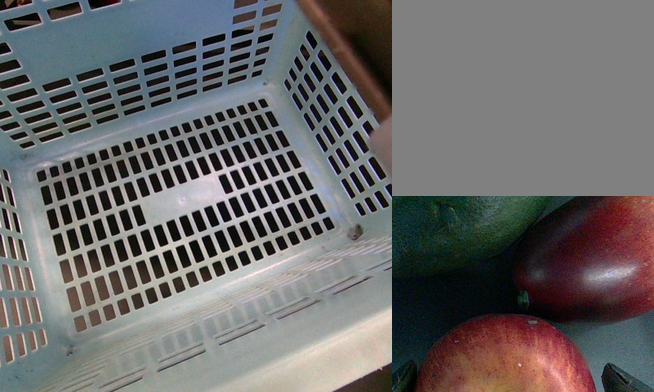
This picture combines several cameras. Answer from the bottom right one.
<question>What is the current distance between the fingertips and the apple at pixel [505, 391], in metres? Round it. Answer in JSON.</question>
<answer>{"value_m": 0.03}</answer>
